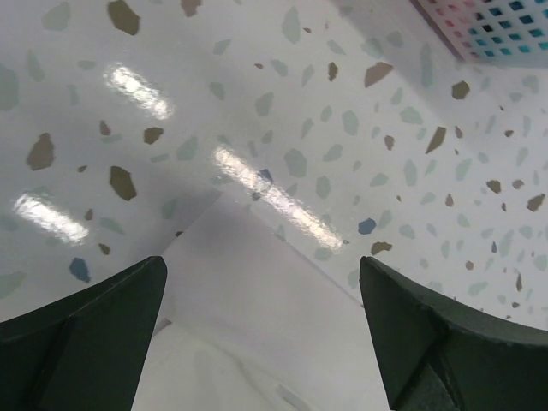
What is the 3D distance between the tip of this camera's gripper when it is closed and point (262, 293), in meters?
0.090

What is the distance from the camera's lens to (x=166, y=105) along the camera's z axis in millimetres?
195

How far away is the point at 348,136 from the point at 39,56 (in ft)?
0.616

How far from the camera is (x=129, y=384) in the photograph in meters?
0.110

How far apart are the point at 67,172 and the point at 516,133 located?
349mm

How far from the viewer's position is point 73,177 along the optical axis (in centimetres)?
18.4

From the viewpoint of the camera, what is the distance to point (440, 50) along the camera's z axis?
254 mm

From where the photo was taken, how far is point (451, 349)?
7.1cm

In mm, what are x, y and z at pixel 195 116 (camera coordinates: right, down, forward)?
(-51, -56, 202)

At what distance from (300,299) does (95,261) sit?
0.136 metres

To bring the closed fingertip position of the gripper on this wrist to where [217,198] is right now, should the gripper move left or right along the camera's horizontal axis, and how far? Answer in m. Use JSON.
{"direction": "left", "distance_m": 0.032}

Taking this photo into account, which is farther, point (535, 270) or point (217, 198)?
point (535, 270)

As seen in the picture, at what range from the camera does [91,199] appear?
0.188m

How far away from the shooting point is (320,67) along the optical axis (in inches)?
8.81

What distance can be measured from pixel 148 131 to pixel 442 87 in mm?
220

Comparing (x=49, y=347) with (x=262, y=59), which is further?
(x=262, y=59)

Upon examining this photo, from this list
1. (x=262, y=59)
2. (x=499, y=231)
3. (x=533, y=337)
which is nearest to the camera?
(x=533, y=337)

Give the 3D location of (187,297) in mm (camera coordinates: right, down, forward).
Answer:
(-59, 57, 214)

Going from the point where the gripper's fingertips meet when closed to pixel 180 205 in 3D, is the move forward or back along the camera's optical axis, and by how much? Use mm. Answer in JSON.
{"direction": "forward", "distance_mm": 57}

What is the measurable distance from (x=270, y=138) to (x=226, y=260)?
85 millimetres

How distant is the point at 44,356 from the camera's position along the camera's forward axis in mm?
70

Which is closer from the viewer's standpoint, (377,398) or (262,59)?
(262,59)

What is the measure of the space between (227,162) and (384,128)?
0.120 m

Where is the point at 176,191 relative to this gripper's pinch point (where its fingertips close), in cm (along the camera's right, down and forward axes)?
(-5.5, -3.5, 5.5)

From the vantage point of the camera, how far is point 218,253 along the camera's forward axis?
0.713ft

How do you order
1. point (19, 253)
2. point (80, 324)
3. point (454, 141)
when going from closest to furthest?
point (80, 324)
point (19, 253)
point (454, 141)

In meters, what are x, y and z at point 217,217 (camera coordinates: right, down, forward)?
(-0.040, 0.006, 0.214)
